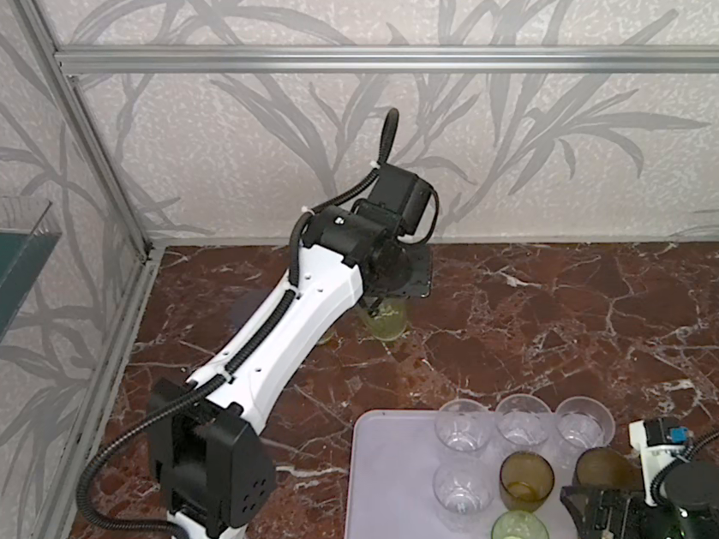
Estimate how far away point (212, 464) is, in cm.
50.6
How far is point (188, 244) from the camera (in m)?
1.252
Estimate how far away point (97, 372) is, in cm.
111.2
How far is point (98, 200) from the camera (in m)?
1.138
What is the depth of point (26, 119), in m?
0.931
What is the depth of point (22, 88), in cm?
92.6
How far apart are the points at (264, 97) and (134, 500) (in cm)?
65.7
